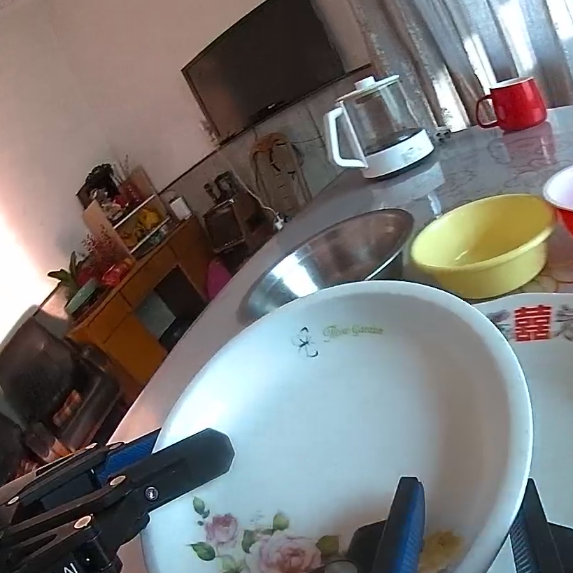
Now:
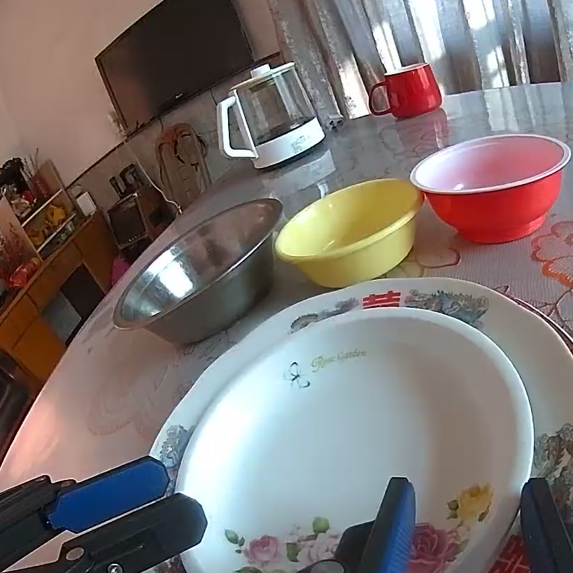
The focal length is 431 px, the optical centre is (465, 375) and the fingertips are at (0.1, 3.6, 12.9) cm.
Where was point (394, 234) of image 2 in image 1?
[534, 249]
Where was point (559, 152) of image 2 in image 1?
out of view
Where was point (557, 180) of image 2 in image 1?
out of view
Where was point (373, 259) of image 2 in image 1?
[512, 272]
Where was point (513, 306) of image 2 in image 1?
out of view
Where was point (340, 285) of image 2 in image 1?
[480, 296]
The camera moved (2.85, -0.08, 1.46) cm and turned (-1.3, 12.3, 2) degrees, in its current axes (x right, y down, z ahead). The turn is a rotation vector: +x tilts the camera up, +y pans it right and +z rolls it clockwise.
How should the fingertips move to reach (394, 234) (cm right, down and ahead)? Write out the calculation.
Same point in image 1: (534, 249)
Lens distortion: too large to triangulate
Depth ≈ 26.7 cm
Right of the camera ≈ -4.6 cm
Down from the camera ≈ -9.2 cm
Offset = (right, down, depth) - fingertips = (-4.6, -9.2, 26.7) - (0.1, 3.6, 12.9) = (-4.7, -12.8, 13.8) cm
Between the fingers? no
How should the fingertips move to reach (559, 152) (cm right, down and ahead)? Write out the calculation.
Same point in image 1: out of view, so can't triangulate
Depth ≈ 27.4 cm
Right of the camera ≈ 6.8 cm
Down from the camera ≈ -16.1 cm
Offset = (right, down, depth) - fingertips = (6.8, -16.1, 27.4) - (0.1, 3.6, 12.9) = (6.7, -19.7, 14.5) cm
Between the fingers? no
